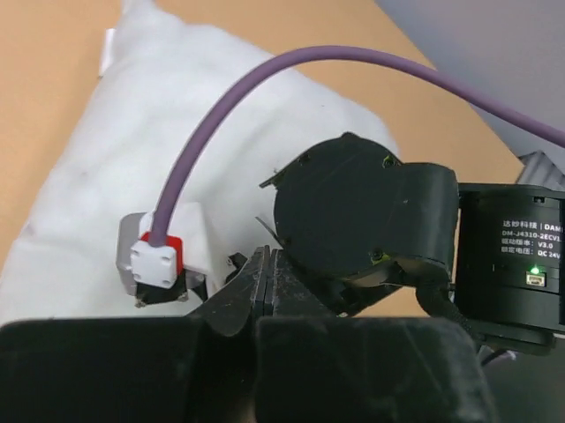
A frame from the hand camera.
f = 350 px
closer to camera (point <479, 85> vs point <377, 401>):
point <377, 401>
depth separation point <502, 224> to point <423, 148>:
37 centimeters
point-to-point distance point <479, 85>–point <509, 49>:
7 centimeters
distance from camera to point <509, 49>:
50 centimeters
